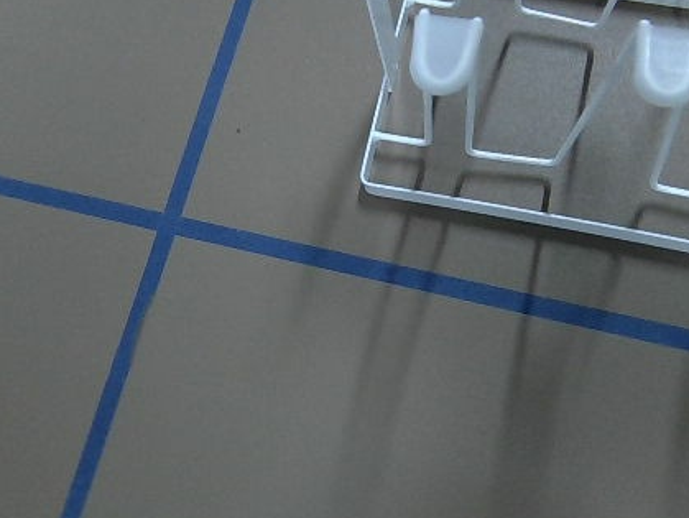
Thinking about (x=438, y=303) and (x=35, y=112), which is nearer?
(x=438, y=303)

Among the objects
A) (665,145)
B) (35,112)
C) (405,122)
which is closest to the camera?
(665,145)

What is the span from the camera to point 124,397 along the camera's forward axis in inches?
14.99

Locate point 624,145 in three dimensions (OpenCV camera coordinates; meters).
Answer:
(0.137, -0.056, 0.366)

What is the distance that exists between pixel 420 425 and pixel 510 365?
0.05m

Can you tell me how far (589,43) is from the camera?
379mm

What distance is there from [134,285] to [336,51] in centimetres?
16.1

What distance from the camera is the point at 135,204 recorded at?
0.40 m

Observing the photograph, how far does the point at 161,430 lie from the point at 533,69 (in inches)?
10.11

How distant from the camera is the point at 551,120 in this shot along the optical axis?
0.37 meters

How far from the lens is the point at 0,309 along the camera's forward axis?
403mm

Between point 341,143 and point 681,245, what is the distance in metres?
0.17

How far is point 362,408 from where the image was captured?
359 millimetres

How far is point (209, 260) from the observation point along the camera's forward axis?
0.39m

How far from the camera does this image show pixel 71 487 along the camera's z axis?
37.5cm

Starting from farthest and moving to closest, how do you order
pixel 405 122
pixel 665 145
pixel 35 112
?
1. pixel 35 112
2. pixel 405 122
3. pixel 665 145

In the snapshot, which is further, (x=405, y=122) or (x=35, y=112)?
(x=35, y=112)

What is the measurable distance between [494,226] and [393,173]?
0.06 metres

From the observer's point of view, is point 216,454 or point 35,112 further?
point 35,112

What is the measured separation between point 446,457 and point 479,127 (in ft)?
0.53

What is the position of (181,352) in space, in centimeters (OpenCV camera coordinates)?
(-8.0, 4.6, 38.1)

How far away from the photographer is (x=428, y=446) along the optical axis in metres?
0.35

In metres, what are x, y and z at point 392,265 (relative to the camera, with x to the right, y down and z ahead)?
(0.023, 0.003, 0.373)
